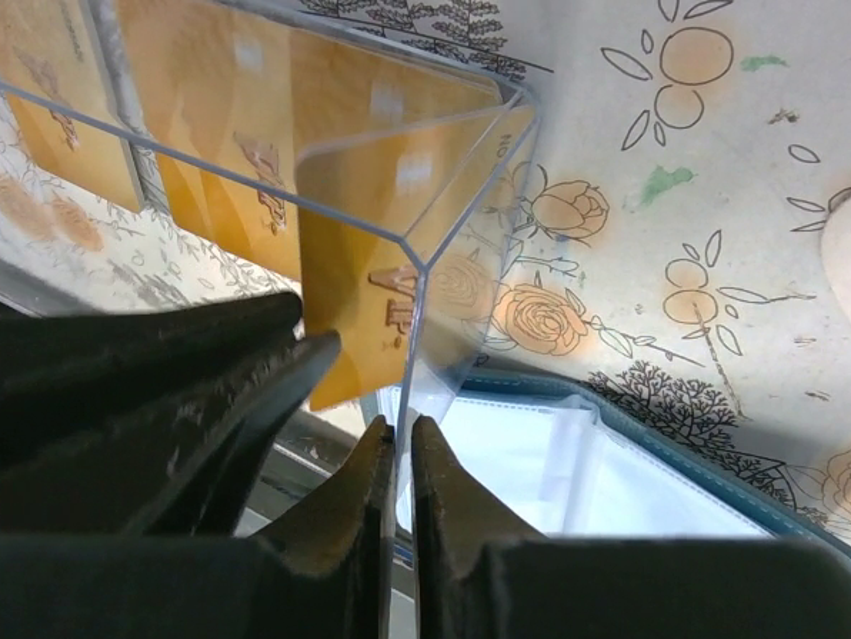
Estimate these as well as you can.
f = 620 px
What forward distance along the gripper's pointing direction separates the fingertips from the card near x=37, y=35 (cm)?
12.3 centimetres

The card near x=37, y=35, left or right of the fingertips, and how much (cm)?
left 11.9 centimetres

